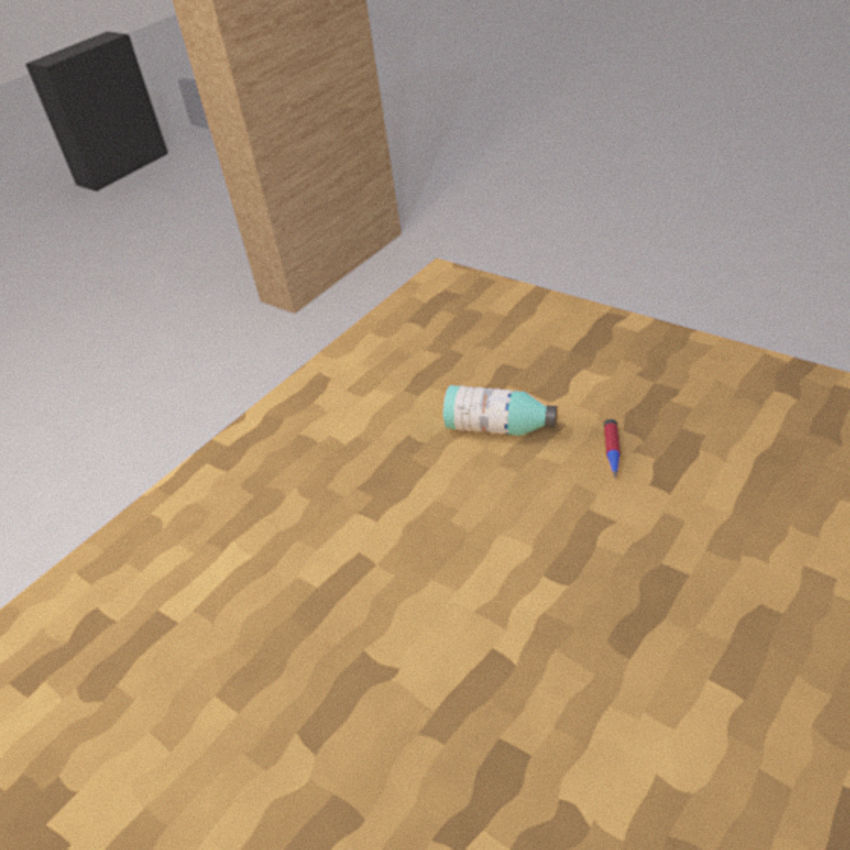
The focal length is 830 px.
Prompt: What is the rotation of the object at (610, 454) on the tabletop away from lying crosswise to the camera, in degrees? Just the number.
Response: 84

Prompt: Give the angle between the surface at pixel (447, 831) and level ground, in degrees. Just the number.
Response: 0

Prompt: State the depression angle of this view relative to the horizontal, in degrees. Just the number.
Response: 41

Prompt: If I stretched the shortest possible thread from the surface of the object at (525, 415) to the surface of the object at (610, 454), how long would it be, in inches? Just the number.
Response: 2.4

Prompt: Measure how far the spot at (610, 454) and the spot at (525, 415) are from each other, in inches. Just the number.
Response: 4.7

